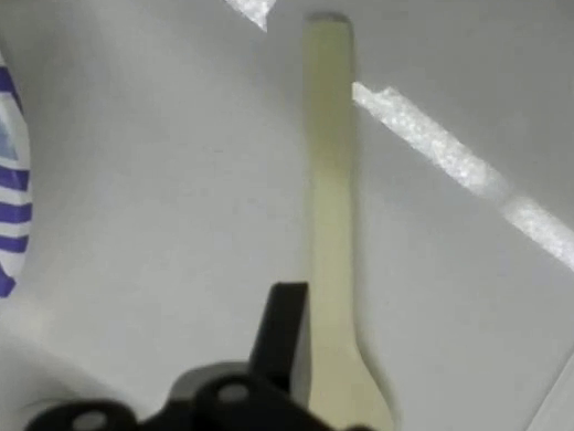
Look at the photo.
Quick one: depth of pixel (442, 51)?
Roughly 19.9 centimetres
Of pixel (455, 387) and pixel (339, 103), is the latter farther from the camera?
No
Tell me the distance from the viewpoint to pixel (123, 306).
Roughly 24.5 centimetres
How much distance lies between pixel (190, 130) and pixel (123, 306), point to point?
Roughly 6.1 centimetres
is pixel (491, 205) closer than 35 centimetres to the camera
Yes
how far is pixel (442, 51) from pixel (339, 103) in real life
Roughly 2.9 centimetres
Depth estimate for pixel (190, 130), please.
Roughly 21.7 centimetres
what depth is pixel (418, 219) at
Roughly 22.1 centimetres
